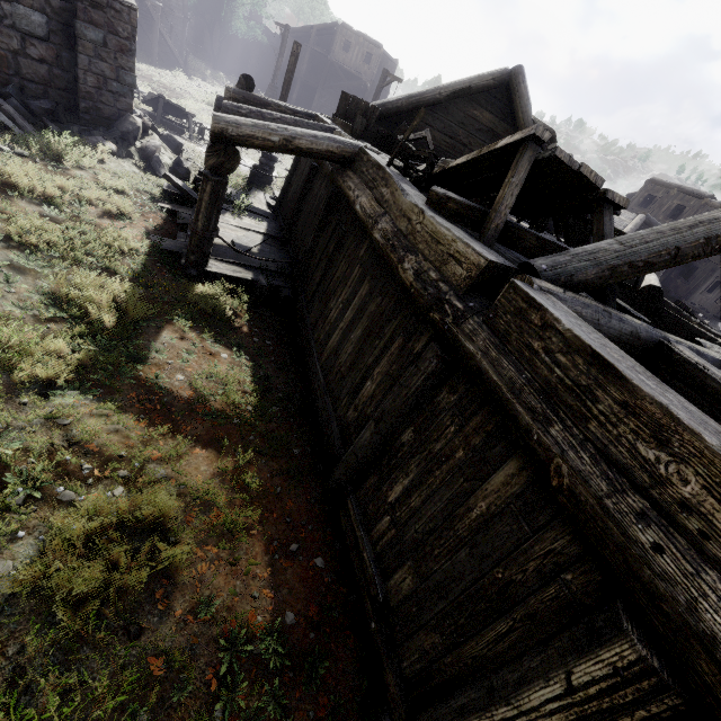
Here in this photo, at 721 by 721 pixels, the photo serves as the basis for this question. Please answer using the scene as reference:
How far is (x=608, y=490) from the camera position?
1.96 meters

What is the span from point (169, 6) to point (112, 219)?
116ft

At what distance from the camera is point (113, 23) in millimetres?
9062

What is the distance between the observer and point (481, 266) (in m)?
3.25

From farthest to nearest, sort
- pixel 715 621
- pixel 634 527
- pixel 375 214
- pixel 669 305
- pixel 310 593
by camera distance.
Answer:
pixel 669 305 > pixel 375 214 > pixel 310 593 > pixel 634 527 > pixel 715 621

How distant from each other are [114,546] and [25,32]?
39.7 ft

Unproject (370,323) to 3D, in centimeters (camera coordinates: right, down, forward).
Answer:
(13, -49, 484)

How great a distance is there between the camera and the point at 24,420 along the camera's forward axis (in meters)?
3.51

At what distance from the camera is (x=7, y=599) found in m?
2.55

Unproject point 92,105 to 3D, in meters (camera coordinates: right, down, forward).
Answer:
(-7.28, -6.94, 9.80)

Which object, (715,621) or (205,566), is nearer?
(715,621)

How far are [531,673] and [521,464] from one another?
117cm

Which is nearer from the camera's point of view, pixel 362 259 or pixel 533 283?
pixel 533 283

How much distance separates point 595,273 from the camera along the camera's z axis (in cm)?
328

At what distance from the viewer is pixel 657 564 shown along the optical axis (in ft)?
5.59

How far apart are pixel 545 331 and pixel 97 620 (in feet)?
12.9

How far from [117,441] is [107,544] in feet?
3.63

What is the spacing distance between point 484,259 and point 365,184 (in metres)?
3.40

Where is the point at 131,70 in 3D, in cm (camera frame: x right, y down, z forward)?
(-627, -793, 986)

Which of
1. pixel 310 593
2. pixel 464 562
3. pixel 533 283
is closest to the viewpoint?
pixel 464 562

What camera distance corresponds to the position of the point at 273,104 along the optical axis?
9.25 meters

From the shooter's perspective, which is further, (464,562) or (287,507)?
(287,507)

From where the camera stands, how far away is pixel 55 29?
8703 millimetres
